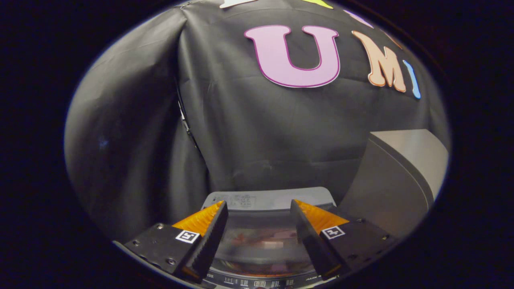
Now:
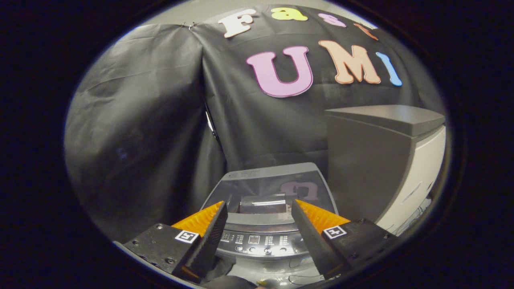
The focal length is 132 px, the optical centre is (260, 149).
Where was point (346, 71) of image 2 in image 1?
[379, 72]
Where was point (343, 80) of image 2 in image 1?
[376, 81]
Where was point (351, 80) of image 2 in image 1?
[383, 83]
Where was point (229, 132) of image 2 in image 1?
[210, 133]
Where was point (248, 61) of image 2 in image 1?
[248, 33]
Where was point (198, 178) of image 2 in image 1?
[175, 198]
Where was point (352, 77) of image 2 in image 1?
[384, 80]
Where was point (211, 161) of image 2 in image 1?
[188, 174]
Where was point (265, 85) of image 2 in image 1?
[269, 67]
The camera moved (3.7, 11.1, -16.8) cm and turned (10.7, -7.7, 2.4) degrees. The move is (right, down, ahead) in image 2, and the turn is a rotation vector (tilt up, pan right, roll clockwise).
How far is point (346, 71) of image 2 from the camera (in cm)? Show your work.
Same point in image 1: (379, 72)
Lens distortion: too large to triangulate
Estimated depth: about 38.2 cm
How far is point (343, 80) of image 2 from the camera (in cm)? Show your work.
Same point in image 1: (376, 81)
Lens distortion: too large to triangulate
Estimated depth: about 40.7 cm
